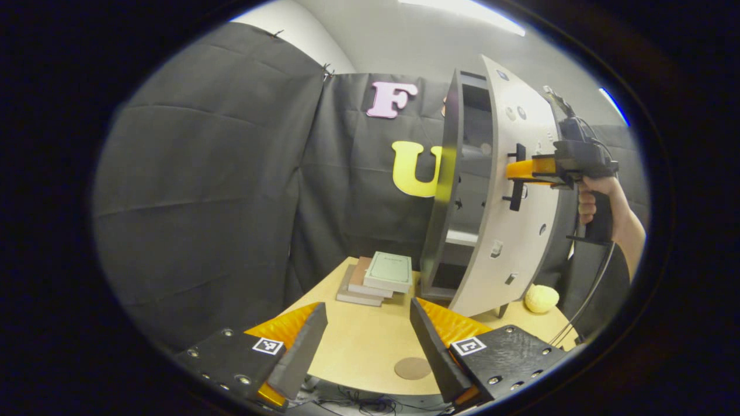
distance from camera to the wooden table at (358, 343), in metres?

0.408 m.

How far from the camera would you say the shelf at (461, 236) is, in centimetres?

54.8 cm.

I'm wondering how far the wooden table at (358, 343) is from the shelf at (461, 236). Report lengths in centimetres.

50.1 cm.

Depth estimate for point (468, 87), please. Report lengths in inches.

18.1 in.

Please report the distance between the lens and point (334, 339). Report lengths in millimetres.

413 mm.

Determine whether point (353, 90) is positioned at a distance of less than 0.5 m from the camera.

No.

